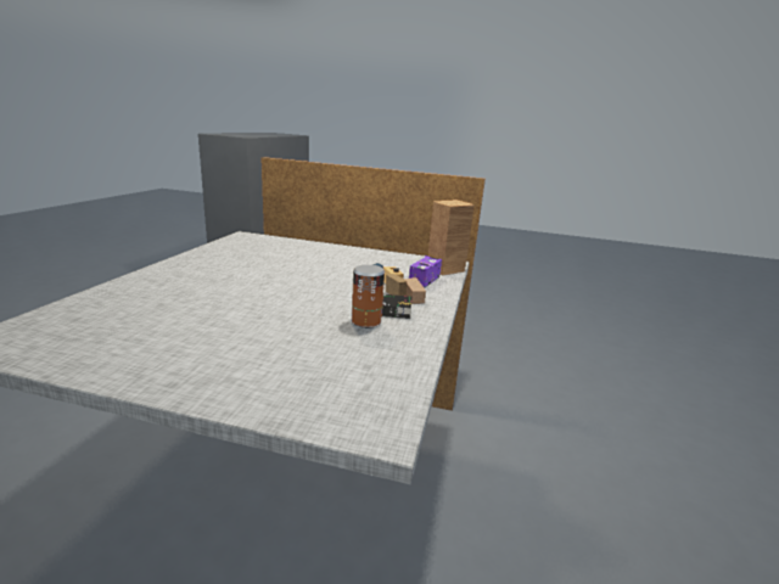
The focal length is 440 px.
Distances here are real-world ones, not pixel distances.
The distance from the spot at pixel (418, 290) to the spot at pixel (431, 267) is 14.3 cm.
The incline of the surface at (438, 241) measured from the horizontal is 90°.
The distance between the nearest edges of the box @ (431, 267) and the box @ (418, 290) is 2.7 cm.
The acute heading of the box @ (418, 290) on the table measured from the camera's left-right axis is 78°.
